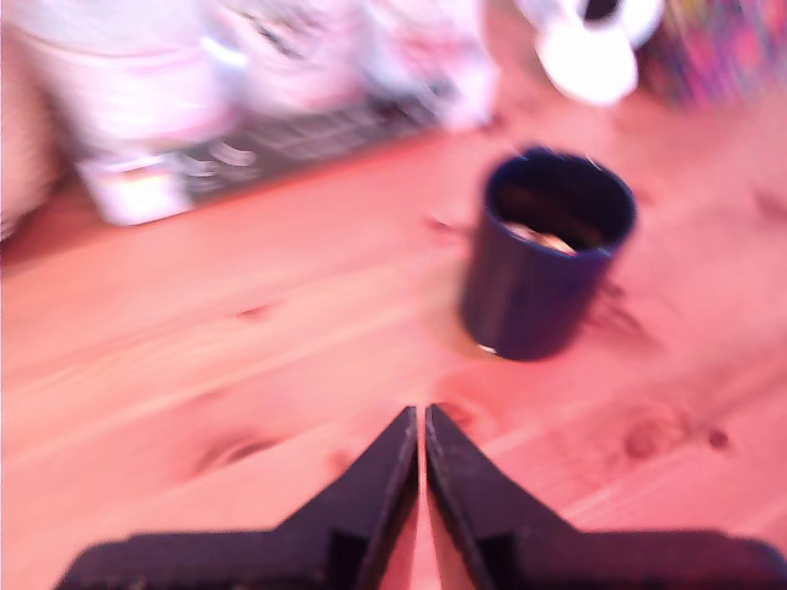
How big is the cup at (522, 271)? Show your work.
Physical size ≈ 12.3 cm
Endpoints: (483, 346), (585, 157)
Size in pixels = sqrt((585 - 483)^2 + (346 - 157)^2) = 215 px
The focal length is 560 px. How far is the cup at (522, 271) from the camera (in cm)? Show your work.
Distance = focal length * physical size / size in pixels = 560 * 12.3 / 215 = 32.0 cm
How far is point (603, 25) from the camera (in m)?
0.473
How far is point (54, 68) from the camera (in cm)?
30.7
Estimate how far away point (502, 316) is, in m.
0.316
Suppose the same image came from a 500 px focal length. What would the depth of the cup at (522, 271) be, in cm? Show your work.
Distance = focal length * physical size / size in pixels = 500 * 12.3 / 215 = 28.6 cm
